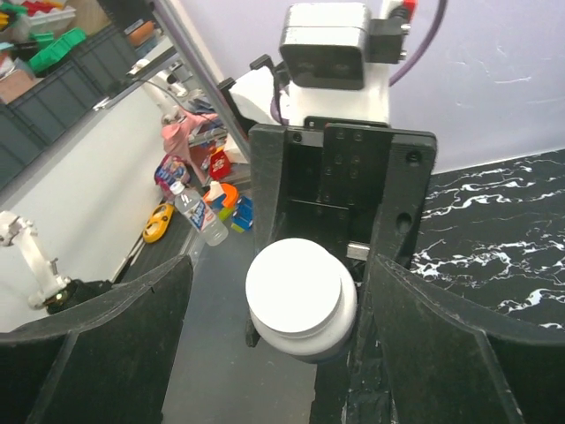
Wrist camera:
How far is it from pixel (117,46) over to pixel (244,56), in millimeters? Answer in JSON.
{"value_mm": 2611}
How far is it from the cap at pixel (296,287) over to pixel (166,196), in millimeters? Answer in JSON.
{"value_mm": 2961}
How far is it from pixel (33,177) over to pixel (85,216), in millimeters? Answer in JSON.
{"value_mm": 383}
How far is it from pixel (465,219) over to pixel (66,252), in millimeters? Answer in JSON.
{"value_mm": 2258}
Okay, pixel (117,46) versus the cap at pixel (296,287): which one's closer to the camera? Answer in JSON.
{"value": "cap at pixel (296,287)"}
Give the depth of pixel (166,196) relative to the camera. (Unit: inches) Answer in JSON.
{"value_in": 115.1}
